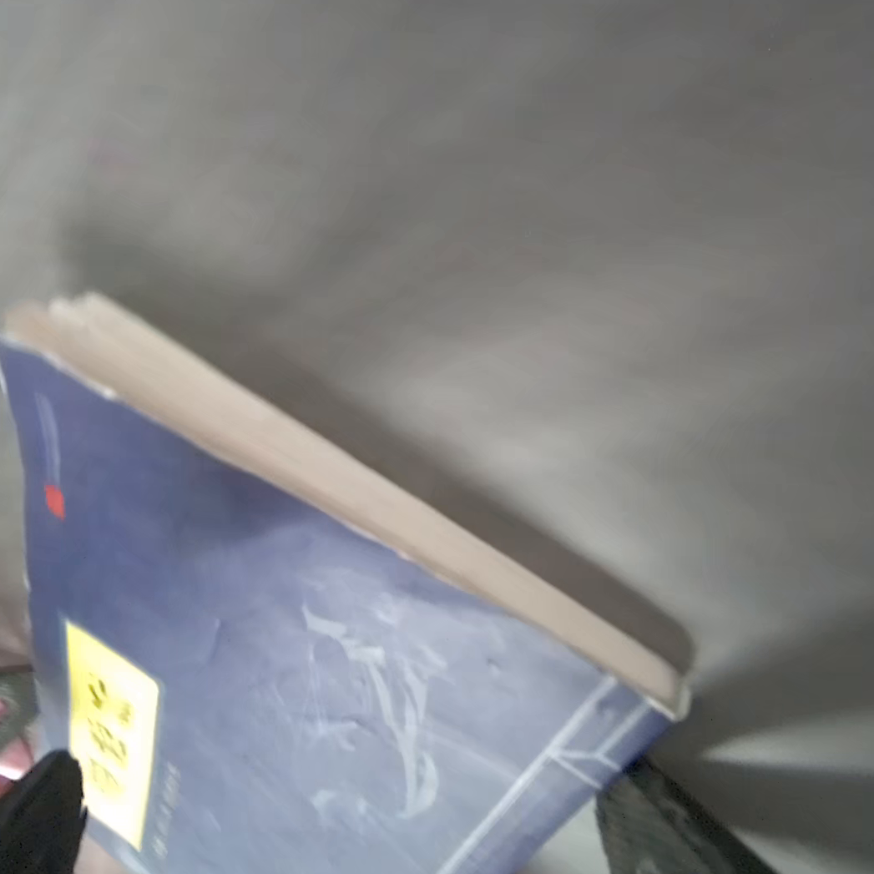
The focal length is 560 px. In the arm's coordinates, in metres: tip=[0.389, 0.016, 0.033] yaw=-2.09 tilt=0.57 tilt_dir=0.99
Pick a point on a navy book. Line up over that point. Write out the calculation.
Navy book: pixel (340, 710)
Spot straight below the gripper: (407, 749)
Error right in the picture ≈ -0.014 m
Error up in the picture ≈ 0.001 m
Picture right, in the arm's axes = (cos(yaw), sin(yaw)) = (cos(-2.09), sin(-2.09)) = (-0.496, -0.868)
Picture up, in the arm's axes = (-sin(yaw), cos(yaw)) = (0.868, -0.496)
Move = error right × picture right + error up × picture up = -0.014 × (-0.496, -0.868) + 0.001 × (0.868, -0.496) = (0.008, 0.012) m
Goal = tip + move = (0.389, 0.016) + (0.008, 0.012) = (0.397, 0.028) m
Length of the move = √(0.008² + 0.012²) = 0.014 m
Lined up before moving (within 0.02 m)? 0.014 < 0.02, so yes
